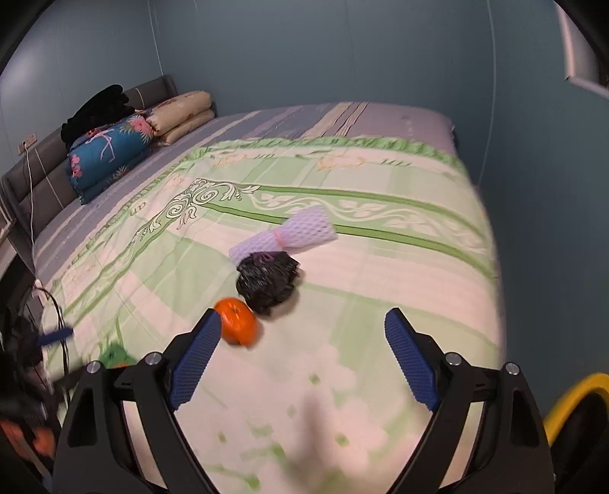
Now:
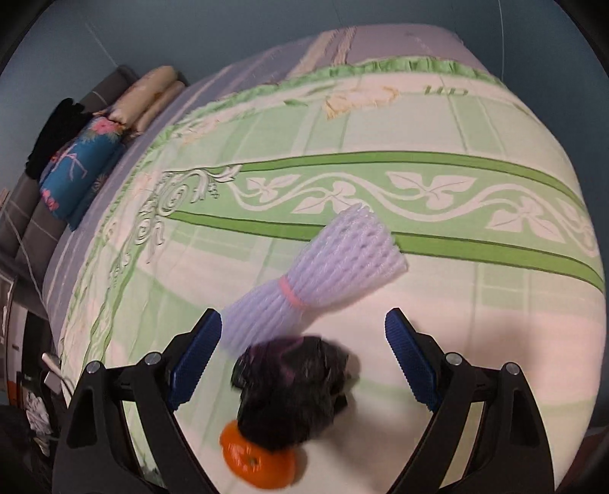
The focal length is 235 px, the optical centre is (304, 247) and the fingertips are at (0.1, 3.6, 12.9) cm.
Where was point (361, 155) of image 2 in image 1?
[329, 191]
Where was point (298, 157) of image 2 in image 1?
[295, 188]
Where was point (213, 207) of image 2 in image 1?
[236, 204]
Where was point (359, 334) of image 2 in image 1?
[306, 262]
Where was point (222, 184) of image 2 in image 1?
[245, 194]
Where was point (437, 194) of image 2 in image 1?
[361, 211]
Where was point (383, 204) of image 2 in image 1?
[333, 213]
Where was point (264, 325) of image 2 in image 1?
[261, 248]
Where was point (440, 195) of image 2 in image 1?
[363, 211]
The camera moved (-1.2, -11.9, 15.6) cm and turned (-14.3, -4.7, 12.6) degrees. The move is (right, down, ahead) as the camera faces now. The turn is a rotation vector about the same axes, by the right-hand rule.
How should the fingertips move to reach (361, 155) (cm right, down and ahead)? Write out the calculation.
In image 1: (329, 191)
Lens distortion: too large to triangulate
Depth ≈ 21.3 cm
Right of the camera ≈ 5.6 cm
Down from the camera ≈ -9.0 cm
From the fingertips = (right, down, depth) - fingertips = (5.6, -9.0, 21.3) - (0.1, 3.6, 12.9) = (5.5, -12.6, 8.4) cm
Between the fingers? no
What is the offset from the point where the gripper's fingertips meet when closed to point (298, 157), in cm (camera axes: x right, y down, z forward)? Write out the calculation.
In image 1: (295, 188)
Lens distortion: small
Corrected for the turn = (295, 188) rotated by (14.3, 4.7, -12.6) degrees = (294, 122)
Disparity in y = 122 - 157 = -35 px
Pixels from centre = 122 - 247 = -125 px
Depth = (focal length × move down - pixels from centre × move ahead) / disparity = (235 × (-11.9) - (-125) × 15.6) / (-35) = (-2796.5 - (-1950)) / (-35) = -846.5 / (-35) = 24.2 cm
Right of the camera ≈ -0.6 cm
Down from the camera ≈ -9.8 cm
From the fingertips = (right, down, depth) - fingertips = (-0.6, -9.8, 24.2) - (0.1, 3.6, 12.9) = (-0.7, -13.4, 11.3) cm
Between the fingers? no
